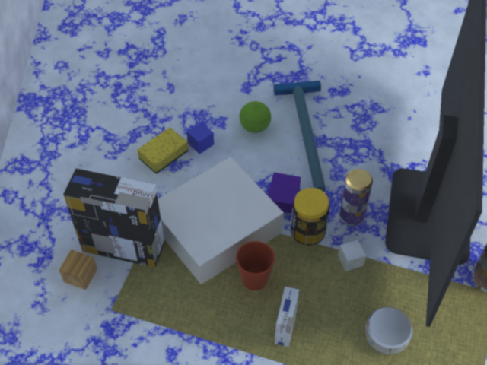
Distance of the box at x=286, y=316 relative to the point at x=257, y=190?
1.0 feet
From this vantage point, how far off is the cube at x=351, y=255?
4.8 feet
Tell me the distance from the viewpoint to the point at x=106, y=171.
5.4 feet
